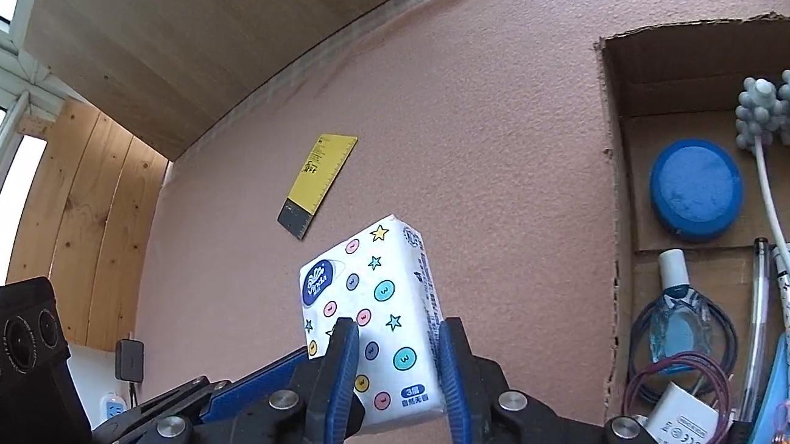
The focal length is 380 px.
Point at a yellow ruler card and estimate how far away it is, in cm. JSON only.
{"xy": [316, 183], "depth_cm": 32.1}
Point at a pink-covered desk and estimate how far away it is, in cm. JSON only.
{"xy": [454, 66], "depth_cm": 27.1}
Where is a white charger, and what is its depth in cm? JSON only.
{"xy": [682, 426], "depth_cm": 10.0}
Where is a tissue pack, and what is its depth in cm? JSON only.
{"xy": [376, 326], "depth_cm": 12.2}
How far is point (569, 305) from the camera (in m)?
0.176
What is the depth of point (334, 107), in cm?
34.5
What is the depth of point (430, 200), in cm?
24.8
